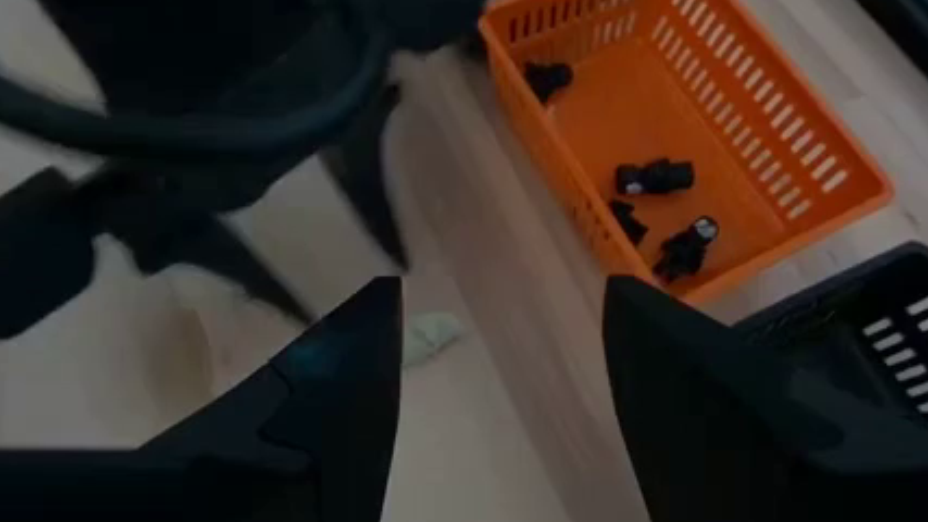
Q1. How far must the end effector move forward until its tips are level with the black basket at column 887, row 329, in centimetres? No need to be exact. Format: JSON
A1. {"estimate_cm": 15}

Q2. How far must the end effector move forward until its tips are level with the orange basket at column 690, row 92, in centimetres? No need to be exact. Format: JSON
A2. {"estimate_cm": 25}

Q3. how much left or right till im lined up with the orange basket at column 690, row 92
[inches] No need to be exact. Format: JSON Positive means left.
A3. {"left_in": -5}

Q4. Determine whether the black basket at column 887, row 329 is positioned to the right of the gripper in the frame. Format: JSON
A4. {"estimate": true}

